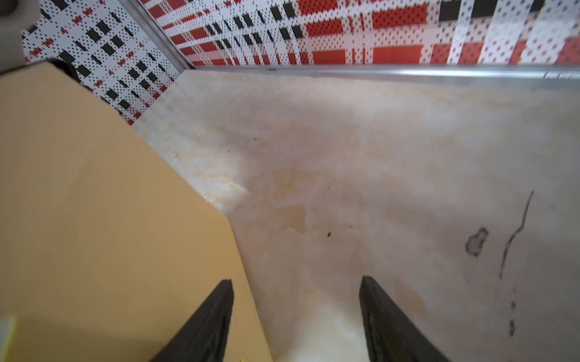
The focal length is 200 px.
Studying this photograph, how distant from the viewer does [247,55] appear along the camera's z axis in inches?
19.03

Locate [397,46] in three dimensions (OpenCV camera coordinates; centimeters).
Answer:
(14.6, -17.2, 28.6)

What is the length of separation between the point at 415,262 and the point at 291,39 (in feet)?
1.29

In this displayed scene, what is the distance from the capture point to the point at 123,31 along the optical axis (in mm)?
544

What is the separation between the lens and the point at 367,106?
24.7 centimetres

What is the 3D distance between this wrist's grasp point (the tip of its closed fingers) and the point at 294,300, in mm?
89

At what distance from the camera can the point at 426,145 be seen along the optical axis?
0.635 feet

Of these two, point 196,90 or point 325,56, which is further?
point 196,90

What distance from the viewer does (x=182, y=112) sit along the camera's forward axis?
0.46m

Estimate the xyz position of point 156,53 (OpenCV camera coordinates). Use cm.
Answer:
(-41.3, -34.5, 61.0)

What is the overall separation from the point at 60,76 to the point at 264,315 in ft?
0.71

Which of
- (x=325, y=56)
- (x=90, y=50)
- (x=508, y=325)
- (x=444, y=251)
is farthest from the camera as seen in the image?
(x=90, y=50)

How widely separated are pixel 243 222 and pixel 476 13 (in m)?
0.33

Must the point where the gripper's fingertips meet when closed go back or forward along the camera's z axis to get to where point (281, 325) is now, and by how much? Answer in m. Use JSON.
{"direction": "forward", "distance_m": 0.070}

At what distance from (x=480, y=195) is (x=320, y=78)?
0.805 feet

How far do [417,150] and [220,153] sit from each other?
0.27m

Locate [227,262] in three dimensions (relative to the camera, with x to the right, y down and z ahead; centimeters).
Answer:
(-6.1, 7.3, 18.5)

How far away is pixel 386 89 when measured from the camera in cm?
24.9

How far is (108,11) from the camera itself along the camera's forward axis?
20.28 inches

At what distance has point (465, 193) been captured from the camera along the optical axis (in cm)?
16.0

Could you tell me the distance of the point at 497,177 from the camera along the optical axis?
157 millimetres

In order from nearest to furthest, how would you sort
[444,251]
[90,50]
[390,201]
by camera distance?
[444,251] → [390,201] → [90,50]

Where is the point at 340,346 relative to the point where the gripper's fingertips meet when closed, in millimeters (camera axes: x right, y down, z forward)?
(34, 62, 49)

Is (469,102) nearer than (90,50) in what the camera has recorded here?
Yes

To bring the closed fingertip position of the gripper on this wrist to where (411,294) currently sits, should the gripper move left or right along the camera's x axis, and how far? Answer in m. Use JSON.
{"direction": "right", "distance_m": 0.083}

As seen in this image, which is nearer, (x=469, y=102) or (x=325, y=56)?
(x=469, y=102)

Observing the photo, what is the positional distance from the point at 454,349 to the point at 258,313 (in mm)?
140
